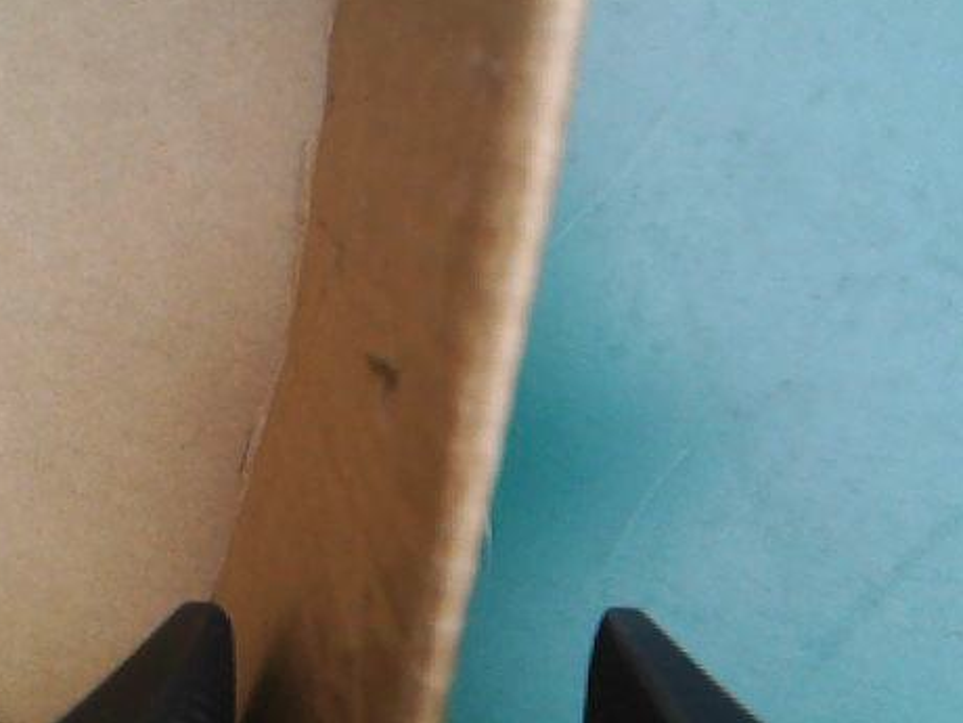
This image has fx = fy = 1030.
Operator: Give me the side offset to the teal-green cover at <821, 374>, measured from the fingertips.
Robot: Close to 67 millimetres right.
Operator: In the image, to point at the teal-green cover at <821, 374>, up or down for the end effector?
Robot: Up, toward the teal-green cover at <821, 374>.
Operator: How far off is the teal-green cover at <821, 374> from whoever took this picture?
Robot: The camera is 168 millimetres from the teal-green cover at <821, 374>.
